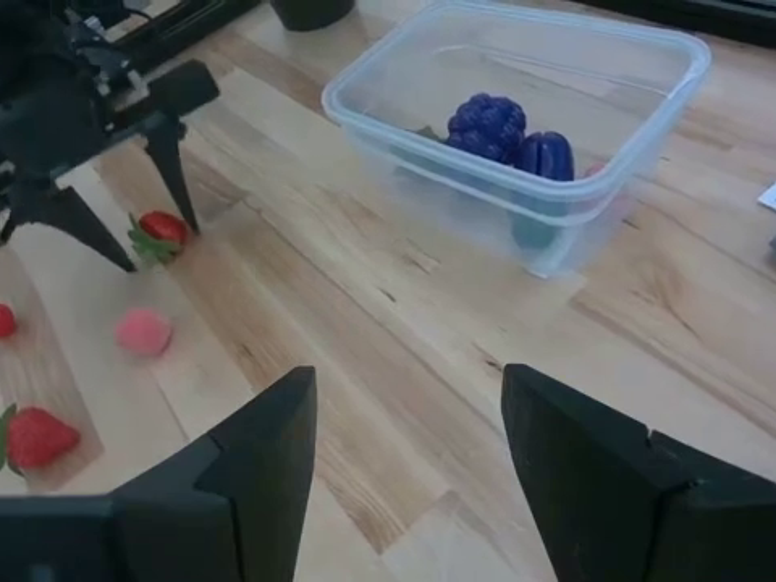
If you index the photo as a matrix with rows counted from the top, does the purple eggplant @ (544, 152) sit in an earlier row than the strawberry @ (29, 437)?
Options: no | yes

yes

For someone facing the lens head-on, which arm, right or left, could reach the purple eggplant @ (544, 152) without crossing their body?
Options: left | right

left

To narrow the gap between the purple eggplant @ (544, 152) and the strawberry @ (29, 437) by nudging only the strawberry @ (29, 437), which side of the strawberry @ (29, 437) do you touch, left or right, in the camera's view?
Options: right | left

left

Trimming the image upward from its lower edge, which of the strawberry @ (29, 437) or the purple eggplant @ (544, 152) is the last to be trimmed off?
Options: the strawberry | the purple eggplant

the purple eggplant

